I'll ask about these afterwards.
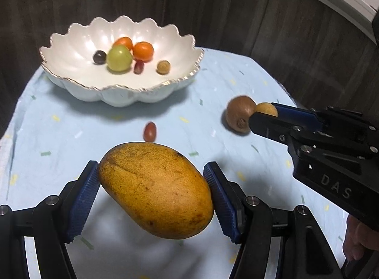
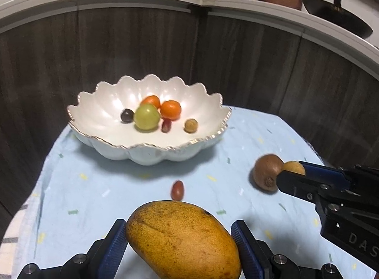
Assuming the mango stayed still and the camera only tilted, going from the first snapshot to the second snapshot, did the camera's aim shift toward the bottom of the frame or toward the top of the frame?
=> Toward the top of the frame.
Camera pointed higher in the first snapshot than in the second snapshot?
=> No.
